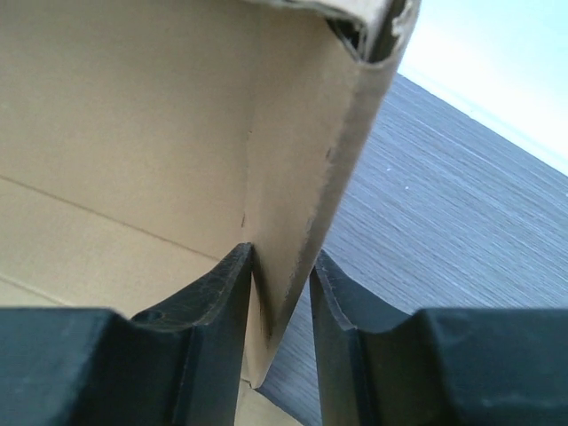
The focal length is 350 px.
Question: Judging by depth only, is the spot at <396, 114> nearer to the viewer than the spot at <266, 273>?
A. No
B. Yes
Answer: A.

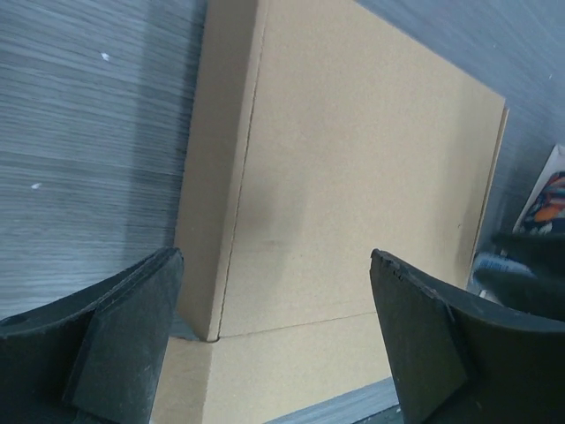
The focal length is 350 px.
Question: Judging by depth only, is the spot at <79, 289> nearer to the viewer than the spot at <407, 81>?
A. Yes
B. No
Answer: A.

